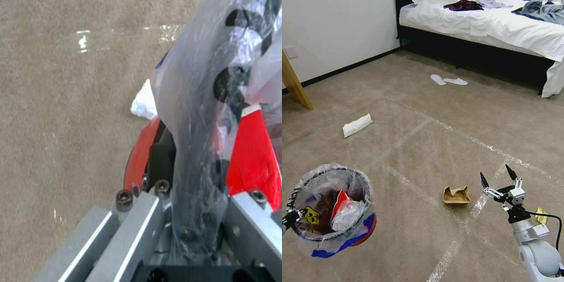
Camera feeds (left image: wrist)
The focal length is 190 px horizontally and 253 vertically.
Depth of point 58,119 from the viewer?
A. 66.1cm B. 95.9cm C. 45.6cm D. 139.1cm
C
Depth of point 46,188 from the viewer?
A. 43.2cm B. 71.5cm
A
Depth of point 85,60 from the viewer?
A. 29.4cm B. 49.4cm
B
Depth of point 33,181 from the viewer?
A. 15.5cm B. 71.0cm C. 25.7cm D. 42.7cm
D
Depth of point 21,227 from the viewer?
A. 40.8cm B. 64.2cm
A
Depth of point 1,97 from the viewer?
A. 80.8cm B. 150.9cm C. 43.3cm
C
